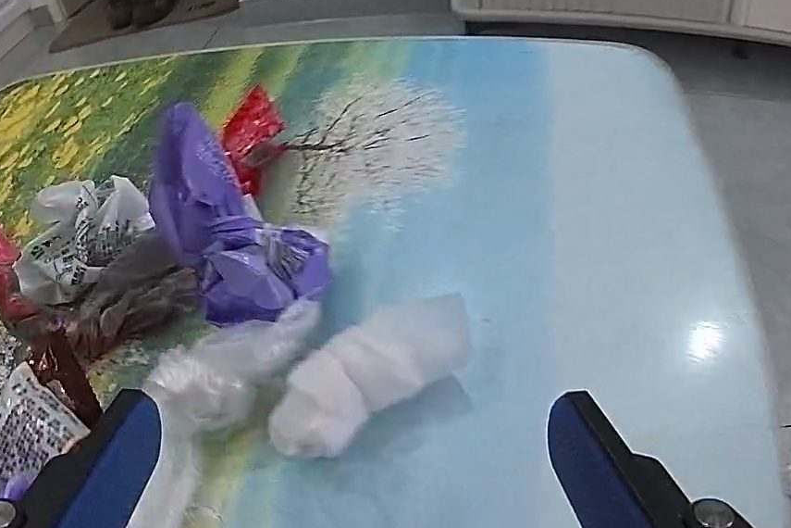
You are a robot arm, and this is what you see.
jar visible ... false
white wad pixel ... [374, 381]
